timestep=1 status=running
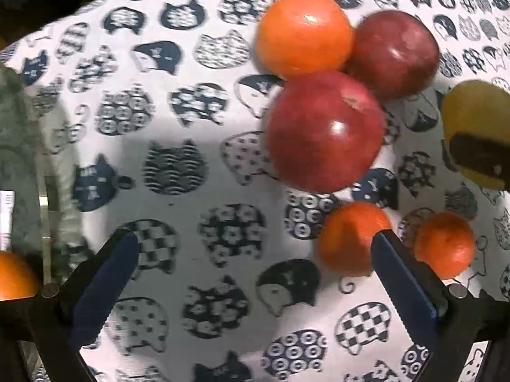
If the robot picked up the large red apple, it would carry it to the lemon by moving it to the right in the frame.
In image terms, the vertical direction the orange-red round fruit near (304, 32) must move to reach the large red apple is down.
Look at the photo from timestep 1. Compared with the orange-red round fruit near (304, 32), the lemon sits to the right in the photo.
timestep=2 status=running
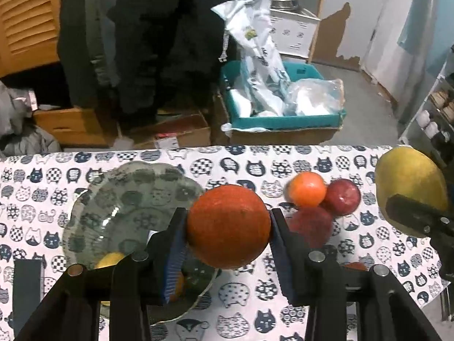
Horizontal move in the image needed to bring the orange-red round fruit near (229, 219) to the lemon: right.
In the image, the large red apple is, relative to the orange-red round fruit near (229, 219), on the right.
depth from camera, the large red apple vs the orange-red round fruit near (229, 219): farther
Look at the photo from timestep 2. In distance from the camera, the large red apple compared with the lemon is farther.
